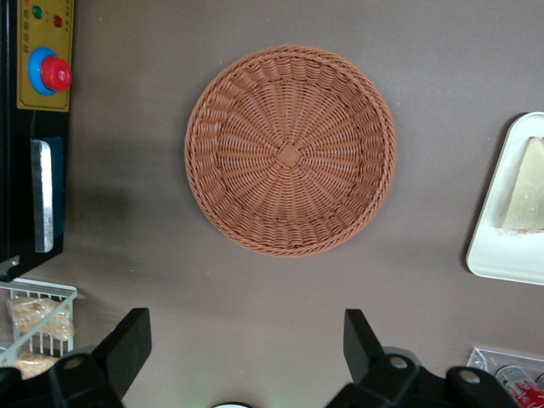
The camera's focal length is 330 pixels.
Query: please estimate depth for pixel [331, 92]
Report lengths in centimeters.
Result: 47.1 cm.
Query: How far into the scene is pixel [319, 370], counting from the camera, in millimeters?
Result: 626 mm.
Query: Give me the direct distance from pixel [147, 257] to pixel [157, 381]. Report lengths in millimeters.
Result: 266 mm.
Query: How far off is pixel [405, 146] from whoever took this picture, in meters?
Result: 0.502 m.
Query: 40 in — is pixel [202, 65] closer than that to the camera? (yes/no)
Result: Yes.
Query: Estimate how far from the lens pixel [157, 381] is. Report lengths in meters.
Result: 0.648 m.
